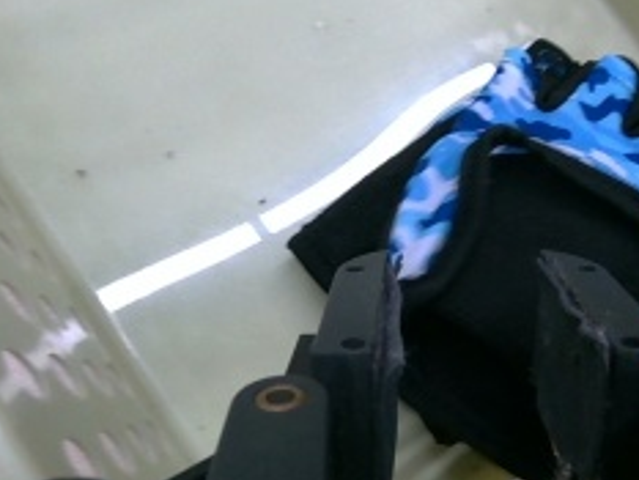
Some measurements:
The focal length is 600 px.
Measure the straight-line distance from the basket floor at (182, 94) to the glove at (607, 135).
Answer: ~11.9 cm
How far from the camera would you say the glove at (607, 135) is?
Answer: ~15.2 cm
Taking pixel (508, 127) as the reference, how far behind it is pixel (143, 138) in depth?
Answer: ~2.9 cm
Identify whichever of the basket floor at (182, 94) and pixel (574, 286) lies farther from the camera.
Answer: the basket floor at (182, 94)
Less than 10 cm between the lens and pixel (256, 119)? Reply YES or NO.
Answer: NO
